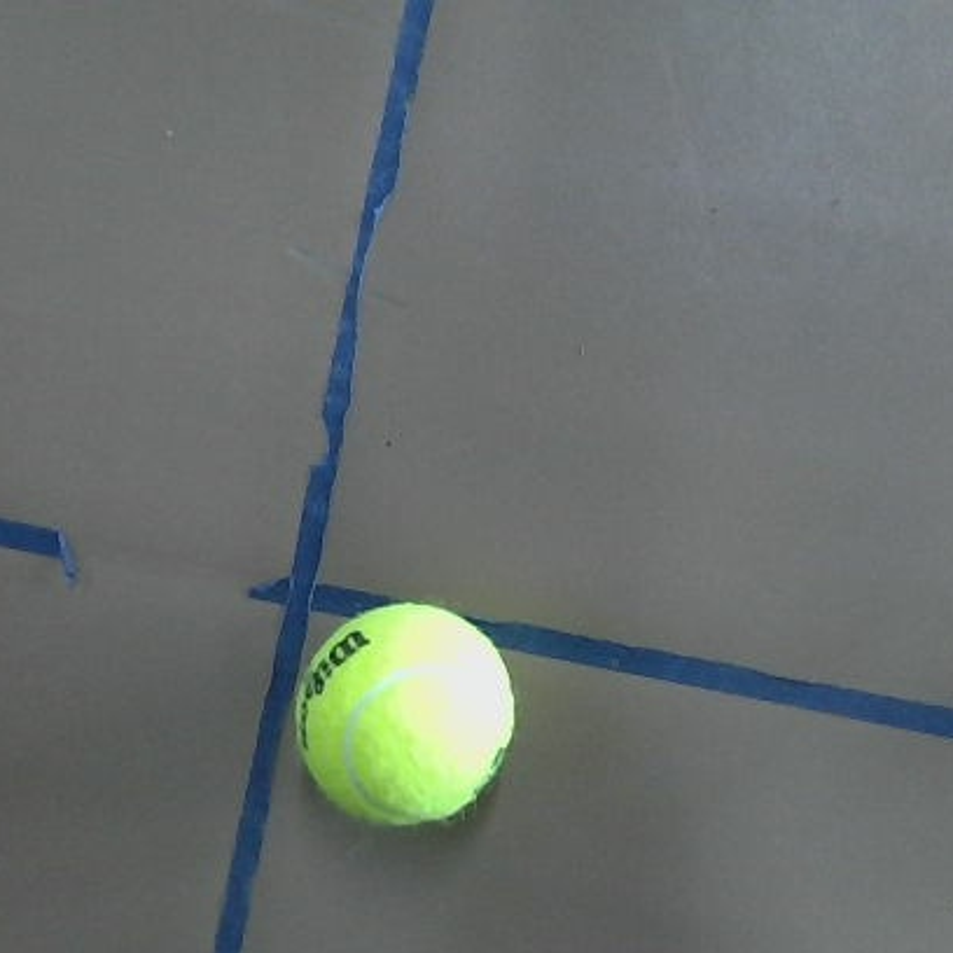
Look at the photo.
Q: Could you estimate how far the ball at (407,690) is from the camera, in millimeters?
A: 316 millimeters
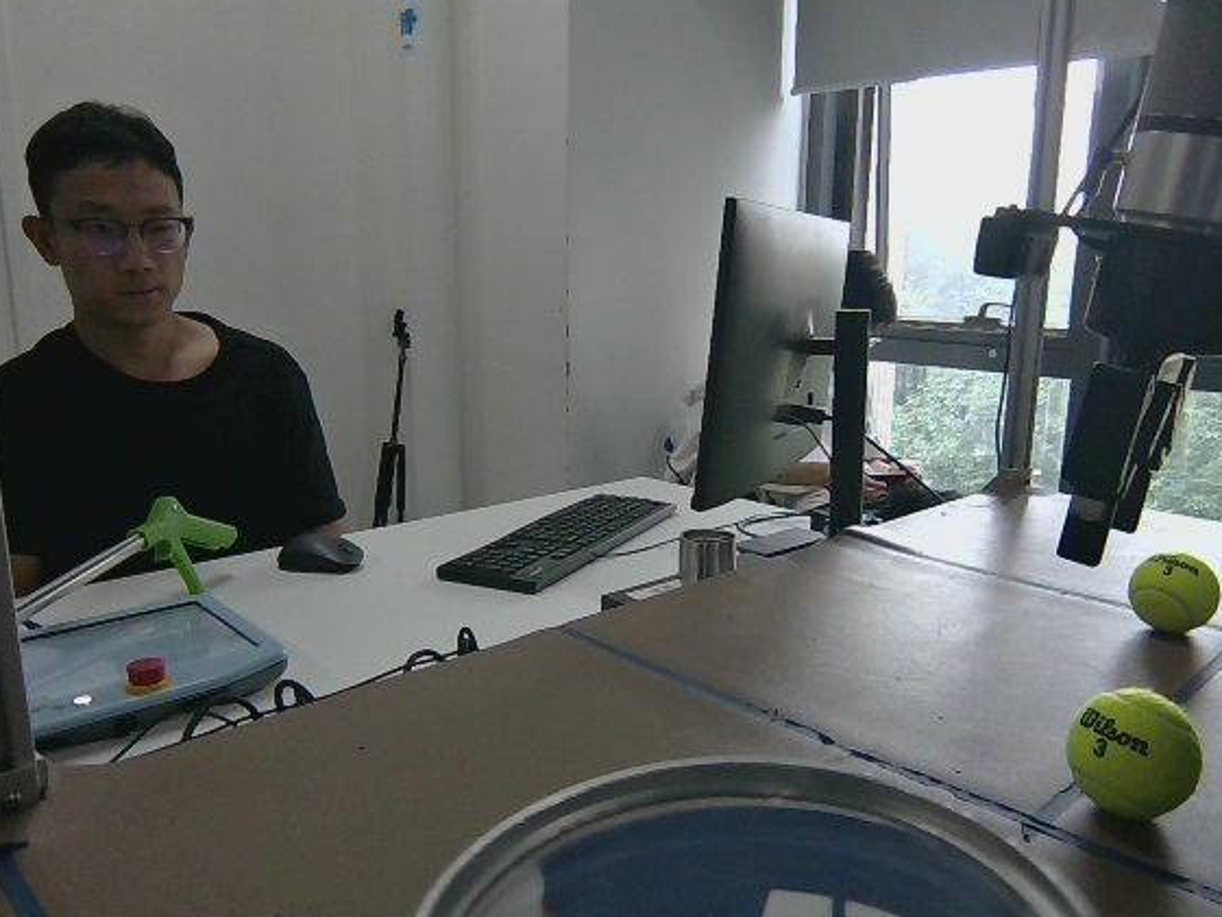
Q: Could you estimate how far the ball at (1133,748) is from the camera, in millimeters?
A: 524 millimeters
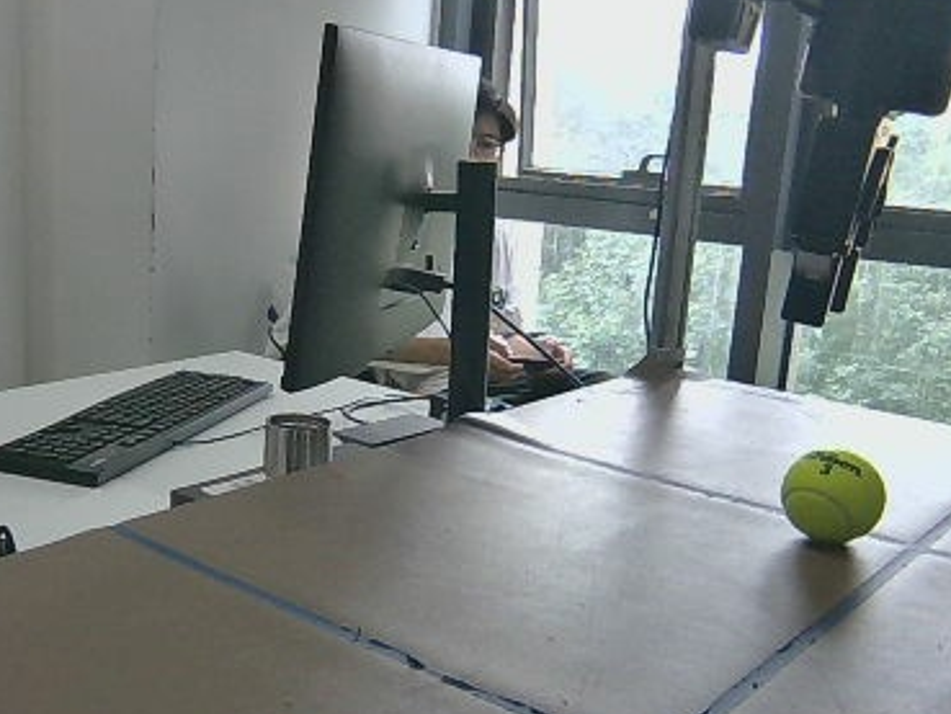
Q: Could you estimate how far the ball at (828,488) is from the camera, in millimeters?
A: 814 millimeters
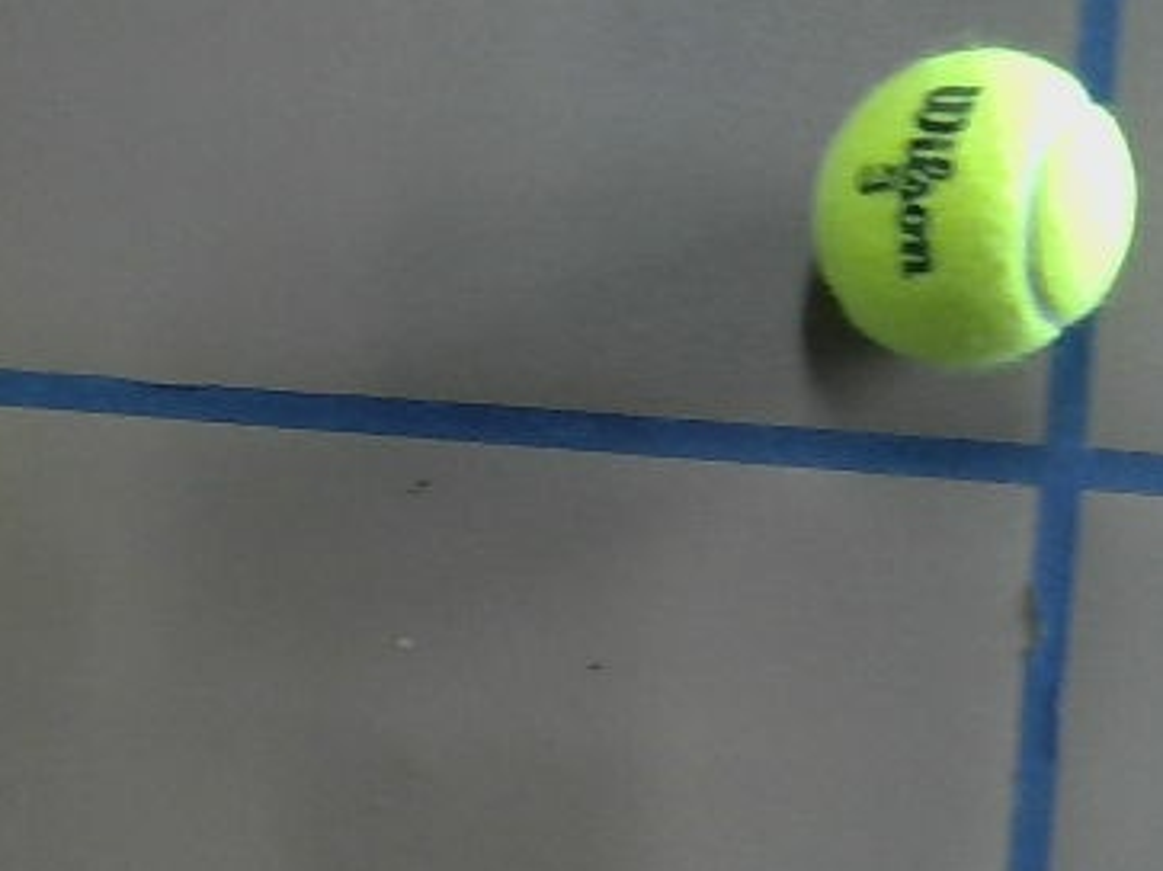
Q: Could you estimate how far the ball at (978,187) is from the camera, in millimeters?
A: 300 millimeters
